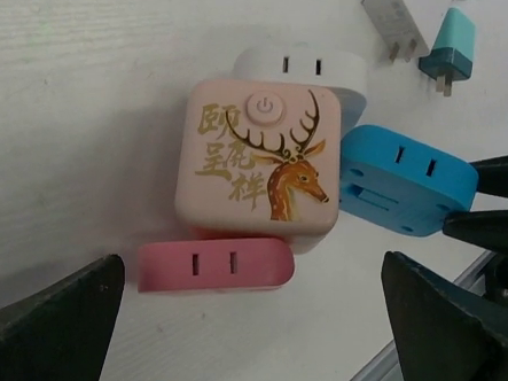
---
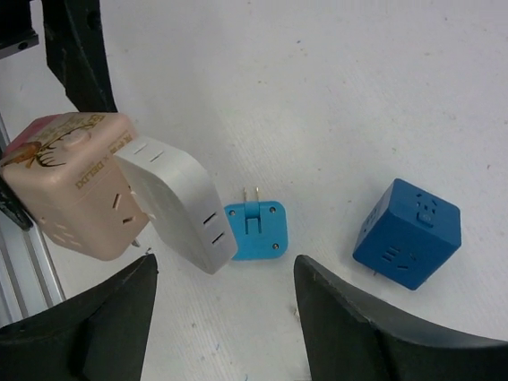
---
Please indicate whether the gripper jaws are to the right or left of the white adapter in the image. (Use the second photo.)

right

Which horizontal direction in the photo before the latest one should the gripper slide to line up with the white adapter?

right

